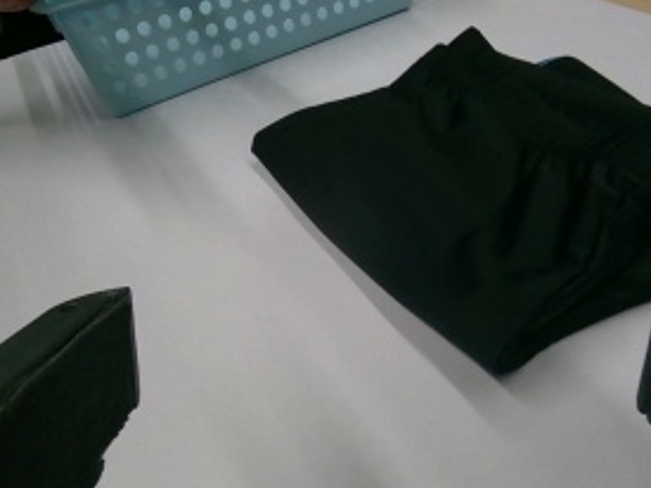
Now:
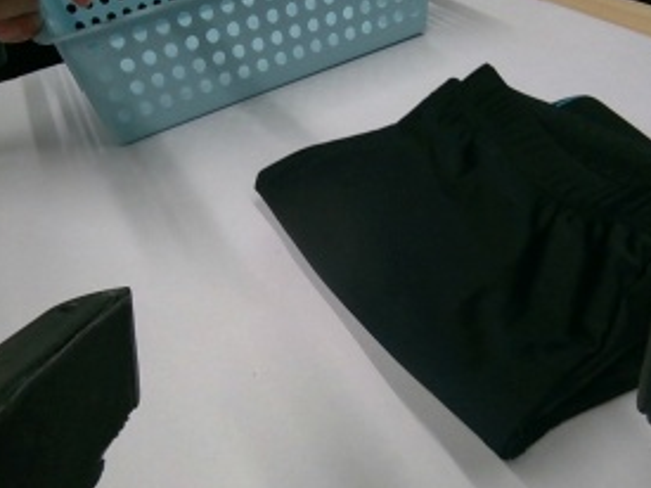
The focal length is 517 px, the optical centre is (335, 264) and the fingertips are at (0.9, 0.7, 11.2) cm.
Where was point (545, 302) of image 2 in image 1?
[532, 235]
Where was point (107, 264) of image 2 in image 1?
[107, 226]
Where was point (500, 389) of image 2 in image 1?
[492, 311]
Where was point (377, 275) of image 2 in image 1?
[373, 222]
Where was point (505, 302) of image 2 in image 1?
[494, 239]
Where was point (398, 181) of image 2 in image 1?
[390, 137]
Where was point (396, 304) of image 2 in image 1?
[391, 246]
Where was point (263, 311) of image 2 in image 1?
[264, 261]
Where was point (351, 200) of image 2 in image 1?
[345, 155]
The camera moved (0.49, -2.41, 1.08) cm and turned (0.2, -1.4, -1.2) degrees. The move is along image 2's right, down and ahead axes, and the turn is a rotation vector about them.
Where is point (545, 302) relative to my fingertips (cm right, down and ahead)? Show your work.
In image 1: (532, 235)
Lens distortion: small
With the camera's turn undone = (532, 235) rotated by (-0.2, 1.4, 1.2) degrees = (547, 241)
Disparity in y = 241 − 302 = -61 px
Pixels from centre = 241 − 264 = -23 px
Depth = (focal length × move down − pixels from centre × move ahead) / disparity = (517 × (-2.41) − (-23) × 1.08) / (-61) = (-1245.97 − (-24.84)) / (-61) = -1221.13 / (-61) = 20.0 cm
Right of the camera = (x − centre x) × depth / focal length = (545 − 335) × 20.0 / 517 = 8.1 cm
Down from the camera = (y − centre y) × depth / focal length = (302 − 264) × 20.0 / 517 = 1.5 cm
From the fingertips = (right, down, depth) − fingertips = (8.1, 1.5, 20.0) − (0.9, 0.7, 11.2) = (7.2, 0.8, 8.8) cm
Between the fingers? no
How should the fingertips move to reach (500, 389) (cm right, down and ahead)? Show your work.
In image 1: (492, 311)
Lens distortion: small
With the camera's turn undone = (492, 311) rotated by (-0.2, 1.4, 1.2) degrees = (505, 317)
Disparity in y = 317 − 389 = -72 px
Pixels from centre = 317 − 264 = 53 px
Depth = (focal length × move down − pixels from centre × move ahead) / disparity = (517 × (-2.41) − 53 × 1.08) / (-72) = (-1245.97 − 57.24) / (-72) = -1303.21 / (-72) = 18.1 cm
Right of the camera = (x − centre x) × depth / focal length = (500 − 335) × 18.1 / 517 = 5.8 cm
Down from the camera = (y − centre y) × depth / focal length = (389 − 264) × 18.1 / 517 = 4.4 cm
From the fingertips = (right, down, depth) − fingertips = (5.8, 4.4, 18.1) − (0.9, 0.7, 11.2) = (4.9, 3.7, 6.9) cm
Between the fingers? no
